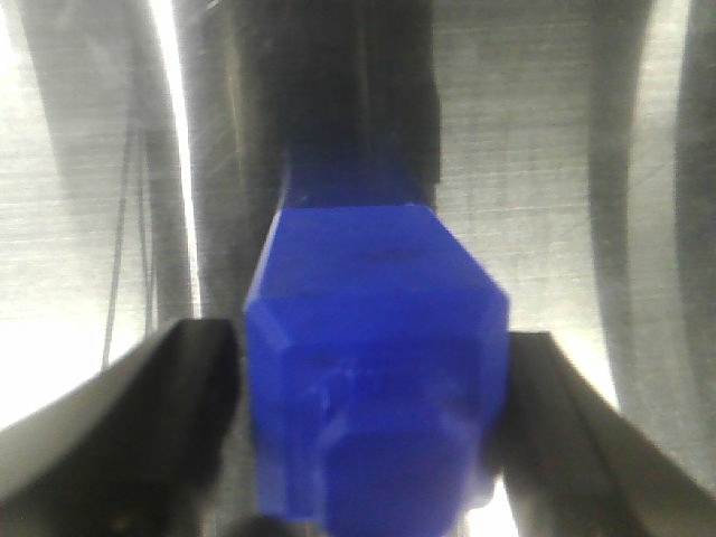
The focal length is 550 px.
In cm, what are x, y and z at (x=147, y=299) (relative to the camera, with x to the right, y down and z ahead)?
(-5.4, 1.5, 15.1)

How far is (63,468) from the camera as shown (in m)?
0.067

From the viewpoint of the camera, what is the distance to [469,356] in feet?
0.281

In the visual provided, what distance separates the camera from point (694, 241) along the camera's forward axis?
0.159 meters

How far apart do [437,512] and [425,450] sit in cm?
1.2

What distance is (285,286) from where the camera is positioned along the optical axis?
0.301ft

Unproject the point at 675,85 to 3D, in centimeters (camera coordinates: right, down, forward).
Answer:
(8.7, -4.2, 14.8)

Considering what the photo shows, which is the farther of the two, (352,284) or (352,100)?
(352,100)

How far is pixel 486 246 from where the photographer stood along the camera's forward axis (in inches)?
6.07

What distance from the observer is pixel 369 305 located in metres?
0.086

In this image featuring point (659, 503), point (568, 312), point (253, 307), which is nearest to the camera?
point (659, 503)

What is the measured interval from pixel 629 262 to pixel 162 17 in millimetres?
140

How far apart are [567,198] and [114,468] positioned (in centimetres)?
12.8

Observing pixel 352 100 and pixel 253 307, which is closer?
pixel 253 307

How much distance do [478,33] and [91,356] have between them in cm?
13.5

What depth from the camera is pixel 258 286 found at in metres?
0.094

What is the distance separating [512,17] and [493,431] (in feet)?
0.332

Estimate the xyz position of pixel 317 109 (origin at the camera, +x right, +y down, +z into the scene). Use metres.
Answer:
(-0.007, -0.035, 0.142)

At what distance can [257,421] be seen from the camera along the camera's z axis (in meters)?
0.094

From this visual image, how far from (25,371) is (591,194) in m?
0.163

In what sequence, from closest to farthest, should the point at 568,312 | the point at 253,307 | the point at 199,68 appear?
the point at 253,307 < the point at 199,68 < the point at 568,312

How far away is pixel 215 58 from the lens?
0.137m

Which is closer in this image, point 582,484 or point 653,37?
point 582,484
